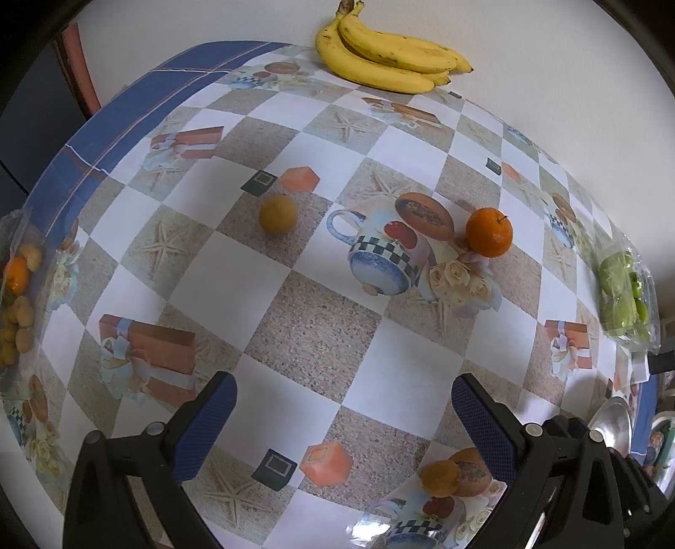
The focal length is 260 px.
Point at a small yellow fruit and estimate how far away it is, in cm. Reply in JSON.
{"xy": [277, 213], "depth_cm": 15.5}
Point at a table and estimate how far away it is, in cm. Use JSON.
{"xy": [312, 334], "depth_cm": 15.7}
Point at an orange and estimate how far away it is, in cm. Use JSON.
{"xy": [490, 232], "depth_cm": 16.5}
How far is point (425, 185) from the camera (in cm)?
20.3
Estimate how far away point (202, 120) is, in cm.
20.1
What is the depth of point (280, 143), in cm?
19.8
